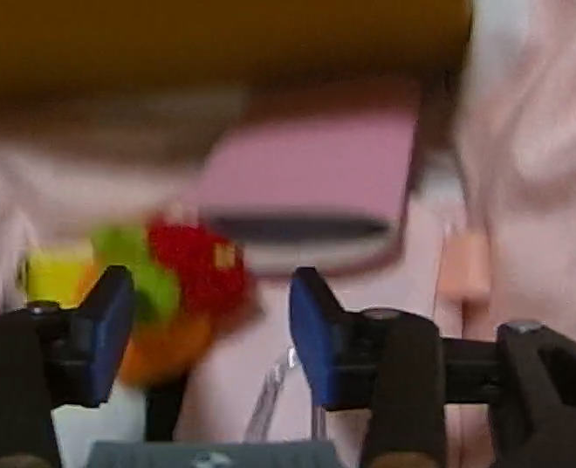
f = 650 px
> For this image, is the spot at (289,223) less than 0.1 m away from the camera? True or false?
False
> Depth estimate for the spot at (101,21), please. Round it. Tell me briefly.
I'd estimate 0.22 m.
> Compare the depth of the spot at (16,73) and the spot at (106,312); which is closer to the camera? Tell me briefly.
Going with the spot at (106,312).
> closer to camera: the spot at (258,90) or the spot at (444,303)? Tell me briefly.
The spot at (444,303) is nearer the lens.
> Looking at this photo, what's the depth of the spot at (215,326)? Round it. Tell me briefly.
Roughly 0.20 m.
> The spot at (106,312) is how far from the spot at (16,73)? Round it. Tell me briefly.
About 0.20 m, straight-line.
